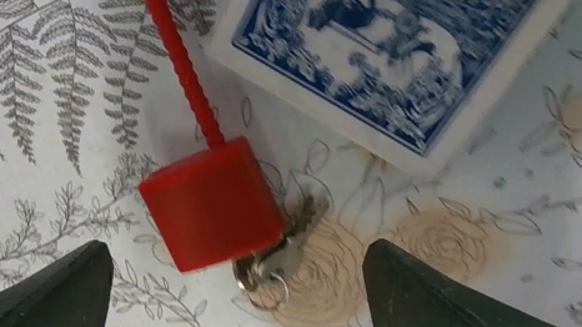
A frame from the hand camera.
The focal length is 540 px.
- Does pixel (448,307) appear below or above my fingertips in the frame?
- Below.
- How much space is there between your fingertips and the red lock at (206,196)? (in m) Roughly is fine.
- 0.02 m.
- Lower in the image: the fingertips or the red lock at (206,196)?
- The fingertips.
